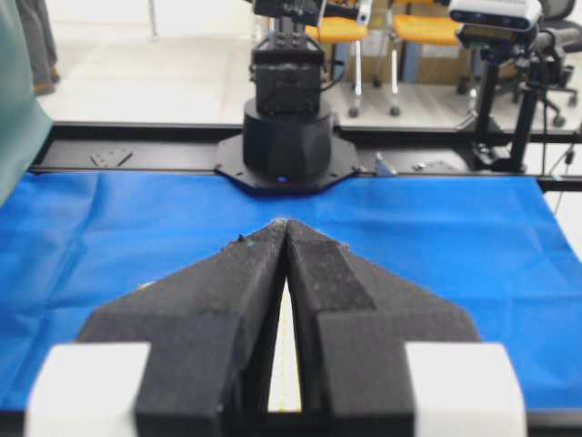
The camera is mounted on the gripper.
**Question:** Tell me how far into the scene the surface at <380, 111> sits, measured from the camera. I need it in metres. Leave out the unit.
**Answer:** 3.14

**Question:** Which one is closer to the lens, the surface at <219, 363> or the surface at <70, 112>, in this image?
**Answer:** surface at <219, 363>

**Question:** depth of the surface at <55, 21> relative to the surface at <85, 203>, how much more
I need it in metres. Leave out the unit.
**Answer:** 3.60

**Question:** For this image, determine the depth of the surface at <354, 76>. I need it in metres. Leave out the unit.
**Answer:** 3.35

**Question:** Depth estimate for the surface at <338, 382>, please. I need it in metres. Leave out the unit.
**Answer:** 0.07

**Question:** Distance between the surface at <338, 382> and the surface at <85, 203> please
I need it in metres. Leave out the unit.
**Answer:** 0.69

